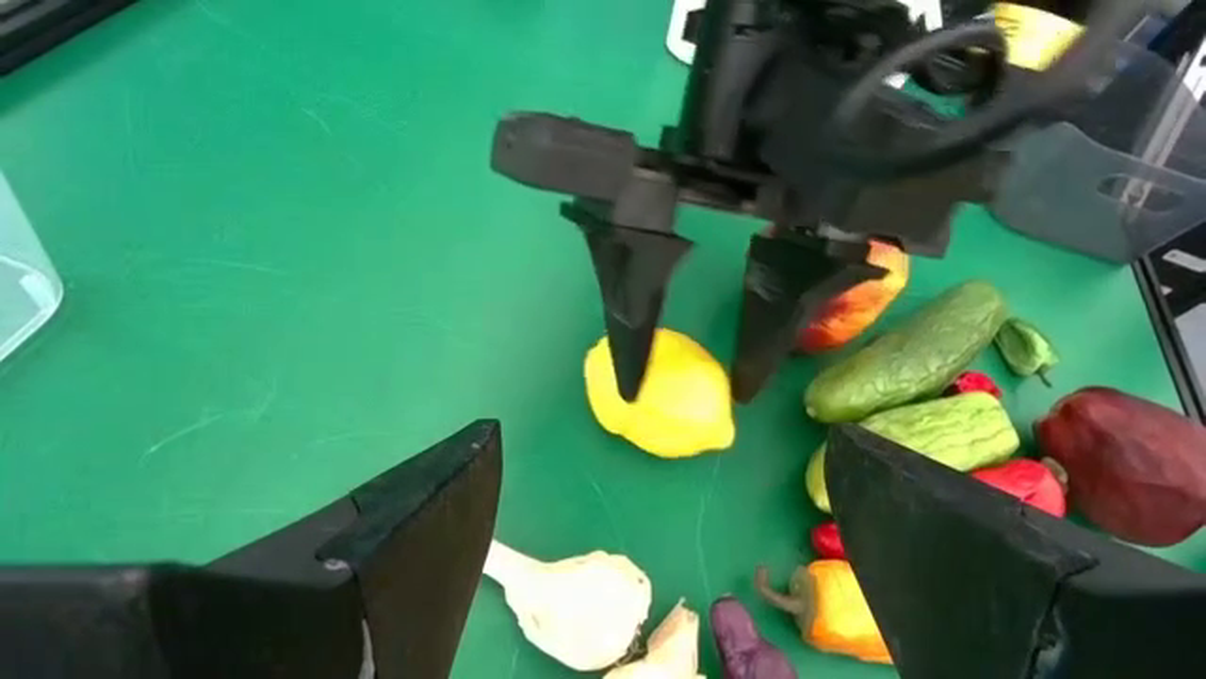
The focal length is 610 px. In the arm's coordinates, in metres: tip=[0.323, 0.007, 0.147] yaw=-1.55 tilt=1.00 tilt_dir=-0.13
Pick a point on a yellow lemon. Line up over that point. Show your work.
Yellow lemon: pixel (658, 395)
Spot straight below the gripper: (556, 615)
Gap right in the picture ≈ 0.038 m
Gap up in the picture ≈ 0.087 m
Picture right, in the arm's axes = (cos(yaw), sin(yaw)) = (cos(-1.55), sin(-1.55)) = (0.021, -1.000)
Picture up, in the arm's axes = (-sin(yaw), cos(yaw)) = (1.000, 0.021)
Move = gap right * picture right + gap up * picture up = 0.038 * (0.021, -1.000) + 0.087 * (1.000, 0.021) = (0.088, -0.036) m
Goal = tip + move = (0.323, 0.007) + (0.088, -0.036) = (0.411, -0.029) m
Distance to move = sqrt(0.088^2 + (-0.036)^2) = 0.095 m
Lined up before moving (within 0.02 m)? 0.095 >= 0.02, so no
